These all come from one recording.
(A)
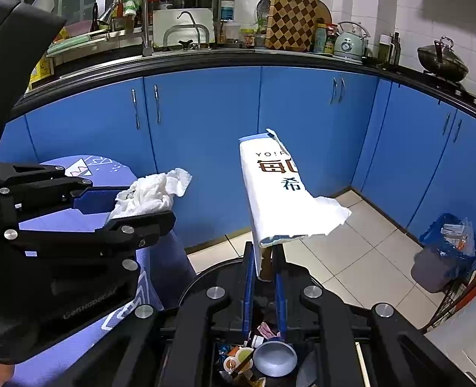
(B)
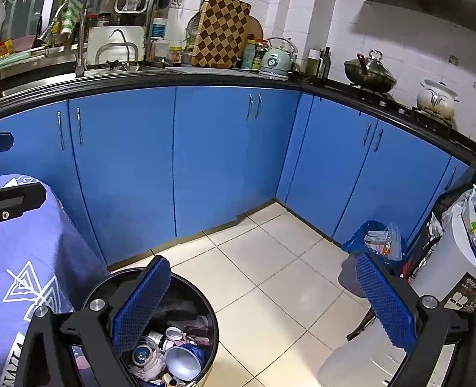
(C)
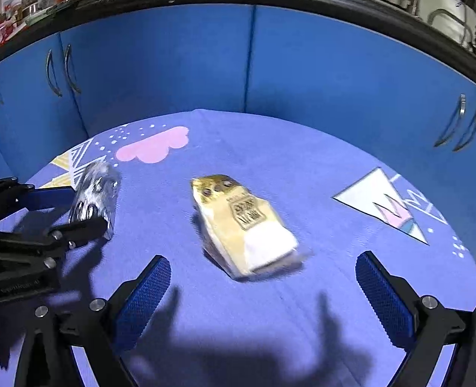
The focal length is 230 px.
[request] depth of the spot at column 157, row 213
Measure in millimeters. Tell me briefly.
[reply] 190 mm.
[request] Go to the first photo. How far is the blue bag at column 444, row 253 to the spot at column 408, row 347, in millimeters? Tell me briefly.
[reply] That's roughly 993 mm.
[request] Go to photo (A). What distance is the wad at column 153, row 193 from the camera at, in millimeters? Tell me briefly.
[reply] Maybe 147 mm.
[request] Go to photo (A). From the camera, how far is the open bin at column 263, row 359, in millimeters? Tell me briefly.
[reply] Its depth is about 388 mm.
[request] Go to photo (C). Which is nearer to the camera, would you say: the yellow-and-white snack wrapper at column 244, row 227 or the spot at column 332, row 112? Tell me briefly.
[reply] The yellow-and-white snack wrapper at column 244, row 227 is the nearer one.
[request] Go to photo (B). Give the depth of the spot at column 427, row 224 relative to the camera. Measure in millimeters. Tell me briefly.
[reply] Maybe 644 mm.
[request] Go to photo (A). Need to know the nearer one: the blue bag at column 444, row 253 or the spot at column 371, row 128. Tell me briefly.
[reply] The blue bag at column 444, row 253, I think.
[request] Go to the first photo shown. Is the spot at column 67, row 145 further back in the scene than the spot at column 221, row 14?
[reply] No.
